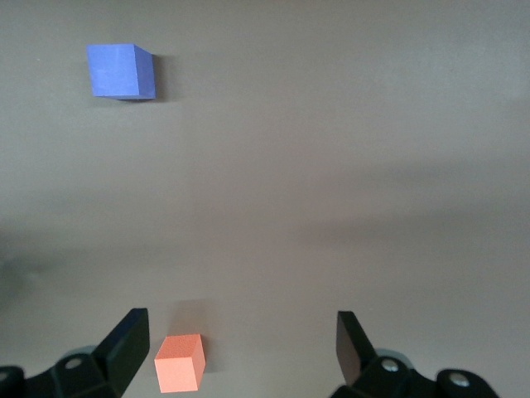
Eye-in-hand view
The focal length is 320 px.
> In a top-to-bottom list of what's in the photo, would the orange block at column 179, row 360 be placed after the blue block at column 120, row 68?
yes
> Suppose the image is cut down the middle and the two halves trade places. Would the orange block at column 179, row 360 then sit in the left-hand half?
no
